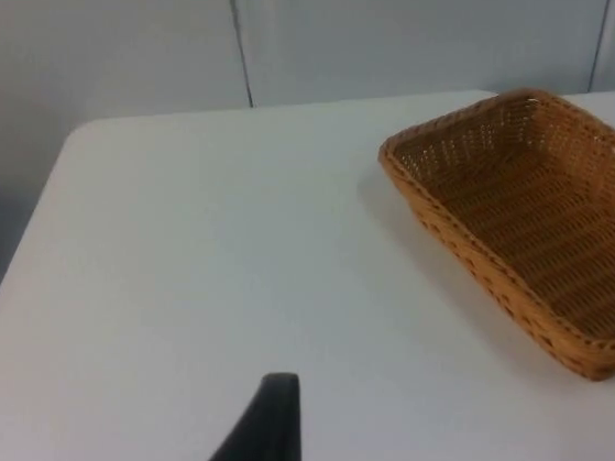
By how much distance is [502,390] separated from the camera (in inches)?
19.20

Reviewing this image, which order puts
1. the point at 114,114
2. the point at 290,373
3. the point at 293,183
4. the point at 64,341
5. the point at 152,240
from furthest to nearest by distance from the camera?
1. the point at 114,114
2. the point at 293,183
3. the point at 152,240
4. the point at 64,341
5. the point at 290,373

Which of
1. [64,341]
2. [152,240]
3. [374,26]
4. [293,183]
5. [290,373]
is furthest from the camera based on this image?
[374,26]

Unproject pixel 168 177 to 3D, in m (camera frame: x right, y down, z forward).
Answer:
(-0.145, -0.055, 0.709)

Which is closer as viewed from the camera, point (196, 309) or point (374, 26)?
point (196, 309)

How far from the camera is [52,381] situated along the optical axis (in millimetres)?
528

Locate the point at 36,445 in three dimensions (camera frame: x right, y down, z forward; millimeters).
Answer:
(-193, 153, 488)

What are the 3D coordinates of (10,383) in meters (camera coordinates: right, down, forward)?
(-0.229, 0.118, 0.529)

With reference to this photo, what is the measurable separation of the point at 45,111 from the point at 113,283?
0.298 metres

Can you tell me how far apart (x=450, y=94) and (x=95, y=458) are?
54.1 cm

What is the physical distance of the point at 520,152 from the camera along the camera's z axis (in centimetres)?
66.8

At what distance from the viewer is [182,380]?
518mm

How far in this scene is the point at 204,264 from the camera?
60.8 centimetres

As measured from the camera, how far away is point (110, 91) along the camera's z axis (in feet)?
2.558

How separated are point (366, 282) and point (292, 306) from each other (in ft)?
0.223

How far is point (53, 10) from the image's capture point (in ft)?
2.327

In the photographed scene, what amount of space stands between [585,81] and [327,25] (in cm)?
31.0

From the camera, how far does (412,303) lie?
0.555m

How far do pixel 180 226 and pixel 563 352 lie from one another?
361mm

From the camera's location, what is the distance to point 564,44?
0.753 m

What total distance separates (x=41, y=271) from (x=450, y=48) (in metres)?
0.485
